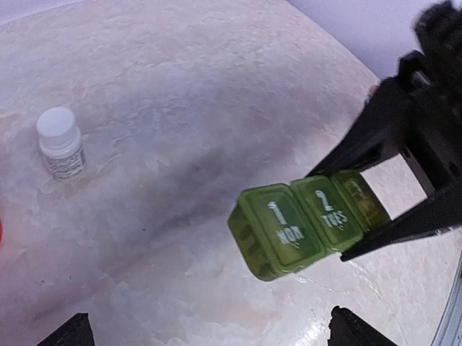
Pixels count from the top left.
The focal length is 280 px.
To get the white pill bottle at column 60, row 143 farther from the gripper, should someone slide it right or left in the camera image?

left

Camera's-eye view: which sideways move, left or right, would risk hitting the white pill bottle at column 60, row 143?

left

